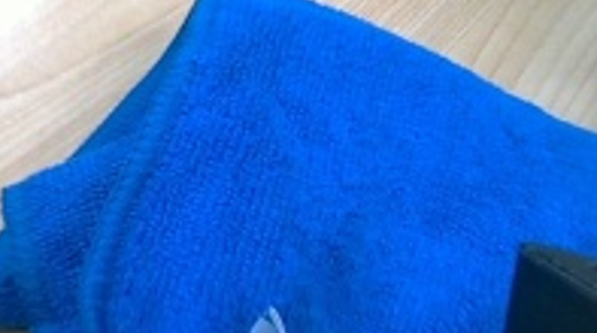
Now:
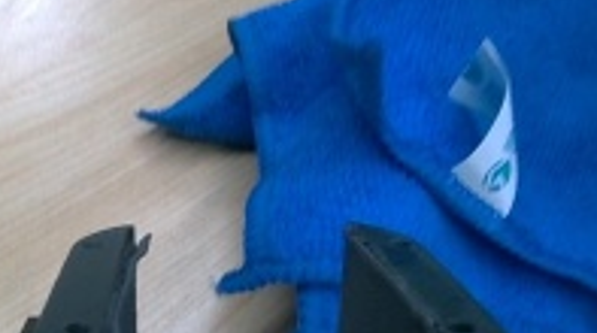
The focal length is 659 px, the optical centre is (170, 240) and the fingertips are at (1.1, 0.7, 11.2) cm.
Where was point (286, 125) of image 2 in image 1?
out of view
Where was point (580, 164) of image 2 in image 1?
out of view
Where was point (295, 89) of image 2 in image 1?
[76, 298]
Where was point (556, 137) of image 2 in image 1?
[406, 328]
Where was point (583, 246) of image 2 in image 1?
out of view
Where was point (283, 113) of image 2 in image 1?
[66, 323]
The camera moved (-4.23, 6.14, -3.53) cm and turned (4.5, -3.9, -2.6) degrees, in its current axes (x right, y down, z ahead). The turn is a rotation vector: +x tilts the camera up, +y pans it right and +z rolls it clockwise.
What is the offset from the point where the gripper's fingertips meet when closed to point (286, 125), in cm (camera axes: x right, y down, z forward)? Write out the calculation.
In image 1: out of view, so can't triangulate
Estimated depth ~ 17.0 cm
Right of the camera = (x - centre x) * depth / focal length = (286 - 170) * 17.0 / 659 = 3.0 cm
Down from the camera = (y - centre y) * depth / focal length = (125 - 240) * 17.0 / 659 = -3.0 cm
Offset = (right, down, depth) - fingertips = (3.0, -3.0, 17.0) - (1.1, 0.7, 11.2) = (1.9, -3.7, 5.8) cm
Is that point where the fingertips would close? no
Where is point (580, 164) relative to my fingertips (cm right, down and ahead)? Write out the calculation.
In image 1: out of view, so can't triangulate
Estimated depth ~ 18.1 cm
Right of the camera = (x - centre x) * depth / focal length = (580 - 170) * 18.1 / 659 = 11.3 cm
Down from the camera = (y - centre y) * depth / focal length = (164 - 240) * 18.1 / 659 = -2.1 cm
Offset = (right, down, depth) - fingertips = (11.3, -2.1, 18.1) - (1.1, 0.7, 11.2) = (10.2, -2.8, 6.9) cm
Is that point where the fingertips would close? no
